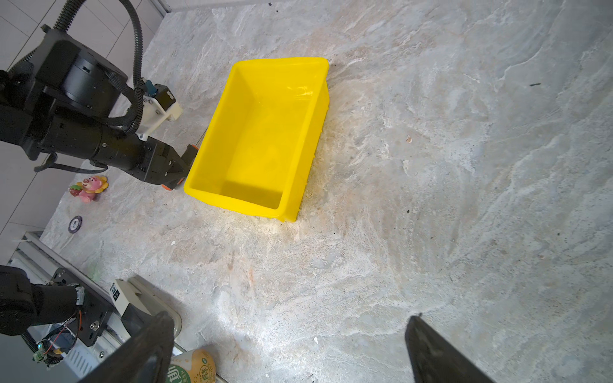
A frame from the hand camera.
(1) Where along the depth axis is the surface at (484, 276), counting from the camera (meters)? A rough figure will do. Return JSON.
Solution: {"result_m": 0.25}
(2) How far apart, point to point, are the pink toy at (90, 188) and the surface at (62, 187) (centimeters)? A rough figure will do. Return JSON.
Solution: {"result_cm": 17}
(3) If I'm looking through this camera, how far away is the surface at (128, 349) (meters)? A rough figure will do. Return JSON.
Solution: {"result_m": 0.07}
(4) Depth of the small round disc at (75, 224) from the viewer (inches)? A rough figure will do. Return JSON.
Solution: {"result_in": 21}
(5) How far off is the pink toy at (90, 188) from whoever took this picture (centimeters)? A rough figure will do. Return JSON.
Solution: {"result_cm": 51}
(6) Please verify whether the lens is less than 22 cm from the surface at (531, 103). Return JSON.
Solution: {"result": false}
